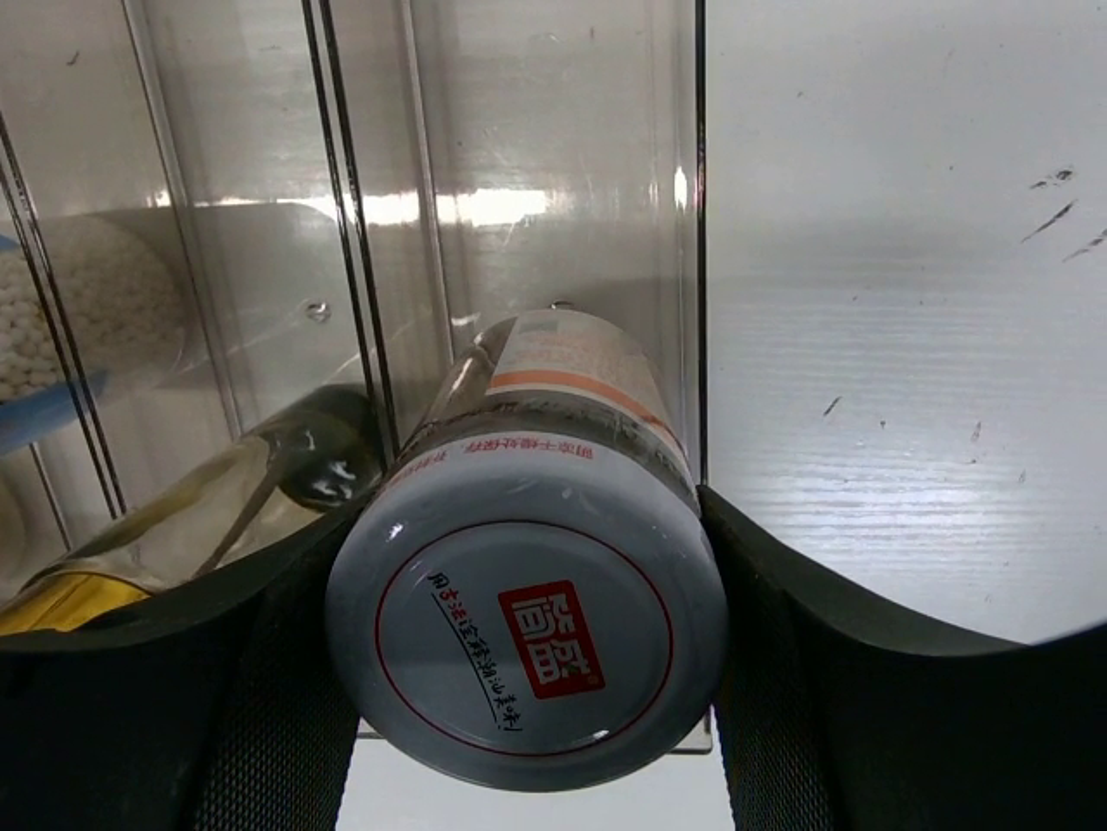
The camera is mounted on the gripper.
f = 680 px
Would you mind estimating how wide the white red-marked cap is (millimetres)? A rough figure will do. 59
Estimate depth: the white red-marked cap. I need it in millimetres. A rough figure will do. 97
